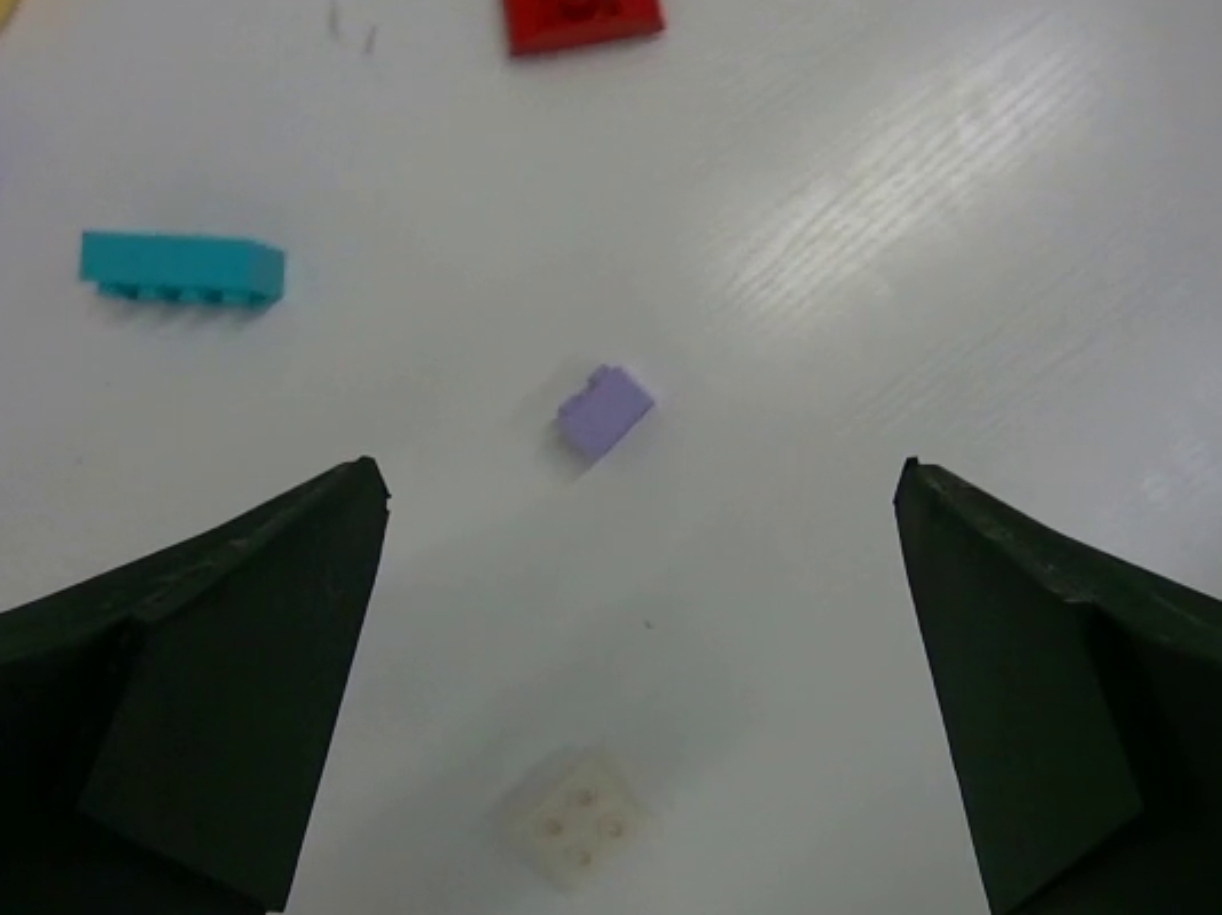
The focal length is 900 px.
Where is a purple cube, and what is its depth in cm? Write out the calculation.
Pixel: (600, 410)
Edge pixels: (577, 391), (624, 438)
Size in the image = √((624 − 577)² + (438 − 391)²) = 66 px
Actual size ≈ 2.5 cm
Depth = focal length × actual size ÷ size in the image = 900 × 2.5 ÷ 66 = 34.1 cm
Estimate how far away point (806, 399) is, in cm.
35.6
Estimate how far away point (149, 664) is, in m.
0.084
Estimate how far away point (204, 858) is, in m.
0.094
